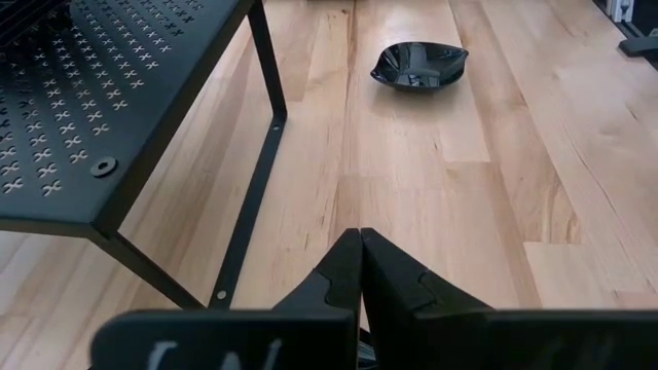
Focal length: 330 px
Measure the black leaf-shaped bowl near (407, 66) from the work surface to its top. 1.1 inches.
